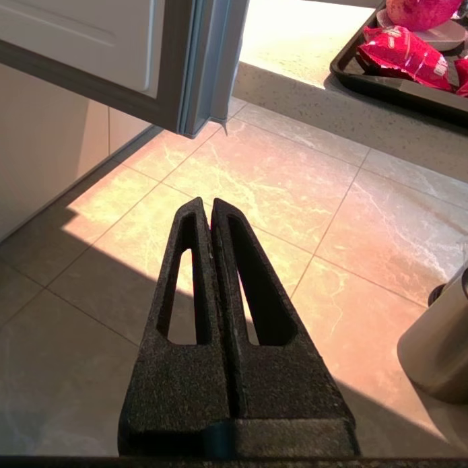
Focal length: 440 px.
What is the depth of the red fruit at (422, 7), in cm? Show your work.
Real size ≈ 8.1 cm
Opposite edges: (386, 7), (458, 7)
Size in the image = 458 - 386 = 72 px
Depth = focal length · real size / size in the image = 440 · 8.1 / 72 = 49.5 cm
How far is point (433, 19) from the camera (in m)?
0.506
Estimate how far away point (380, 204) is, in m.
1.635
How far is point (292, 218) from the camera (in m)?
1.535
